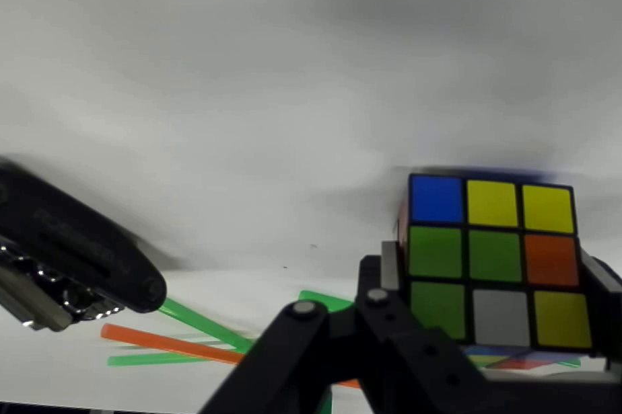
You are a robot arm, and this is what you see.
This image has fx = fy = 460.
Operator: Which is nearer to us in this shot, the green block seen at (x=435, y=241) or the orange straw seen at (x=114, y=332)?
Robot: The nearer one is the green block.
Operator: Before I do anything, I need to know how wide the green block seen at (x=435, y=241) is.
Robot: About 1.7 centimetres, judging by the image.
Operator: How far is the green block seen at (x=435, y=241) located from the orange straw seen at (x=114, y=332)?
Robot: Straight line: 18.7 centimetres.
